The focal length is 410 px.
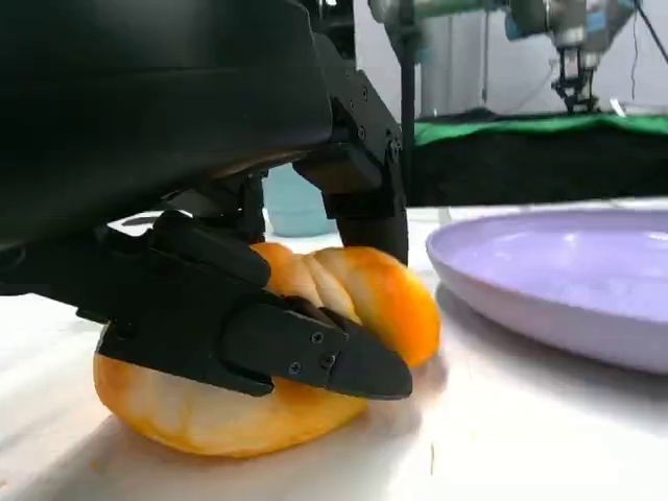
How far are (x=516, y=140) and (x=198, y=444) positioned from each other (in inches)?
29.07

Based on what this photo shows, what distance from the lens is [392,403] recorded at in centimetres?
12.6

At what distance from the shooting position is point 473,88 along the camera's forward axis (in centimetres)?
156.0

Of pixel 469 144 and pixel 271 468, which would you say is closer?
pixel 271 468

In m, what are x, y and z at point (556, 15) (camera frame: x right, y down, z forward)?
(0.544, -0.596, 1.017)

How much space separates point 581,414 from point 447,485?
0.05m

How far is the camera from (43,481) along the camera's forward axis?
0.339 ft

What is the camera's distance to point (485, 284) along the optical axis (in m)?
0.15

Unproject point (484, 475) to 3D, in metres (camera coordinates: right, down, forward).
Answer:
(0.034, 0.053, 0.096)

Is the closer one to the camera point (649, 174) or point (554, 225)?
point (554, 225)

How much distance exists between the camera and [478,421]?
0.12m

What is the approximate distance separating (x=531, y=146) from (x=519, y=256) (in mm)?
544

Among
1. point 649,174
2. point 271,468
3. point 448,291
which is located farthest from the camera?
point 649,174

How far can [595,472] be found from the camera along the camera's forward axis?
0.10m

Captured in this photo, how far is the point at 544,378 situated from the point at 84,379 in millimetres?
163

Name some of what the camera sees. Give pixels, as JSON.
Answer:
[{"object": "small golden-orange bread roll", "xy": [365, 292]}]

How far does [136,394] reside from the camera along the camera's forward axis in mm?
106

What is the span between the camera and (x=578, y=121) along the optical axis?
0.70 meters
